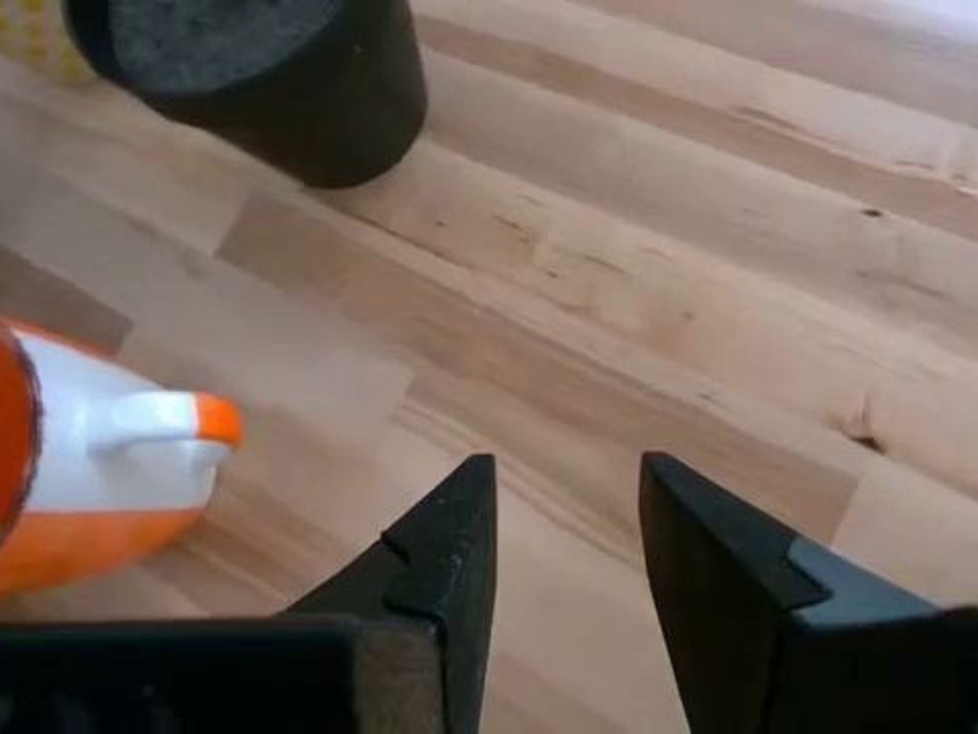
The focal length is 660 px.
### Along the line the hand is pointing, how far ahead of the fingertips does the pot @ (259, 80) lie? Round it. Reply in plain English.
In the gripper's forward direction, the gap from the tips to the pot @ (259, 80) measures 0.13 m.

### In camera terms, does the TCP go up or down to point at the pot @ (259, 80)? Reply in plain English.
To face the pot @ (259, 80) head-on, the arm should shift in its camera frame up.

### Determine the left-right offset of the pot @ (259, 80) from the fingertips. Round it. Reply in plain English.
Measured sideways from the fingers, the position of the pot @ (259, 80) is 0.09 m left.

